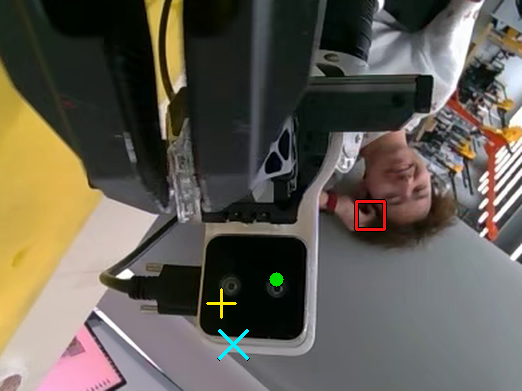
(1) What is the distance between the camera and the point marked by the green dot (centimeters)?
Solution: About 21.1 centimeters from the camera.
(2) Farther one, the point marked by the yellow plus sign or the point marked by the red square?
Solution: The point marked by the red square lies farther out.
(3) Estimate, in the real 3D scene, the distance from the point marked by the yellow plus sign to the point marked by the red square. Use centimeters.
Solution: Roughly 102.3 centimeters in a straight line.
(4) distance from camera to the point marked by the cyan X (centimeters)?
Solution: 20.3 centimeters from the camera.
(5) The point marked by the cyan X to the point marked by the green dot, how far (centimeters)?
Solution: Roughly 3.1 centimeters.
